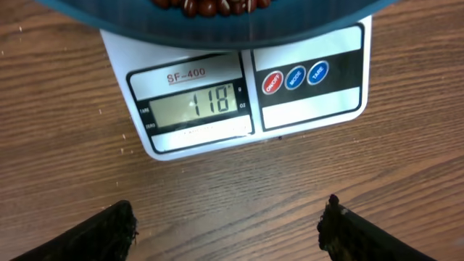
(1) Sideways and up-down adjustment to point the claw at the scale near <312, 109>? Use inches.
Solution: right 2.1, up 0.7
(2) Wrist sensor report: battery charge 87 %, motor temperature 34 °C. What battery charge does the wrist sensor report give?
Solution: The reported battery charge is 87 %.
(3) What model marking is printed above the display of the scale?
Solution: The marking printed above the display is "SF-400".
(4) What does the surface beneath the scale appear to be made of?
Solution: Wood, or a wood-like material.
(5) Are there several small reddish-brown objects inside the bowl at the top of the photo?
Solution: Yes, several small reddish-brown objects are visible inside the bowl.
